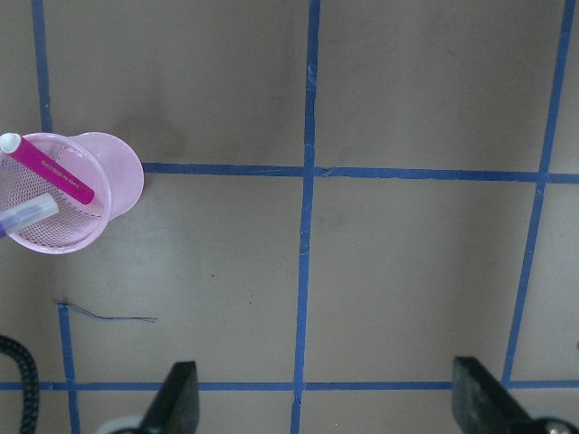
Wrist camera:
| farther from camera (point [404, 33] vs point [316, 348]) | Point [316, 348] |
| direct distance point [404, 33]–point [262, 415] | 42.5cm |
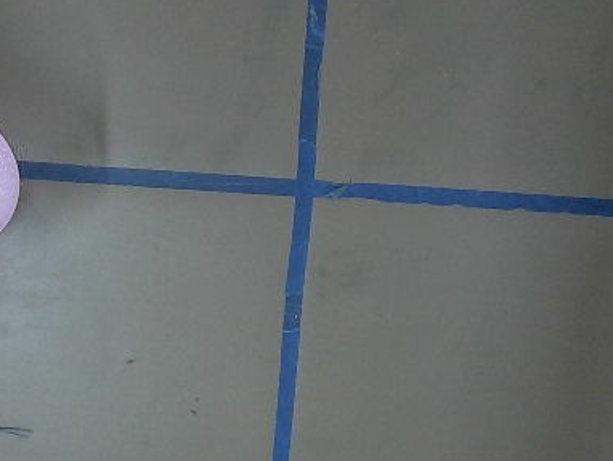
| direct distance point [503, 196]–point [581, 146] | 5.0cm |
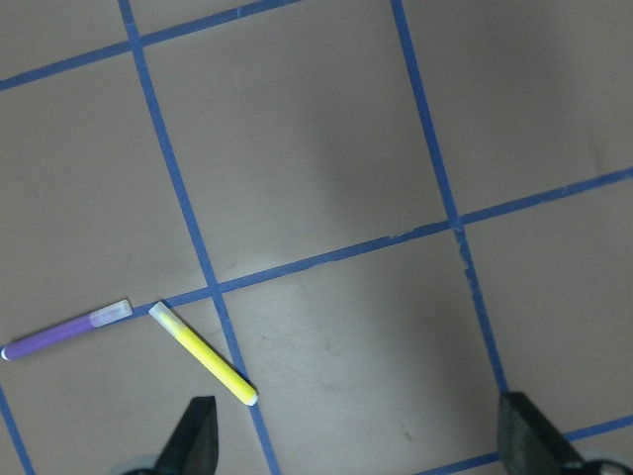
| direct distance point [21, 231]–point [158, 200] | 13.7cm |
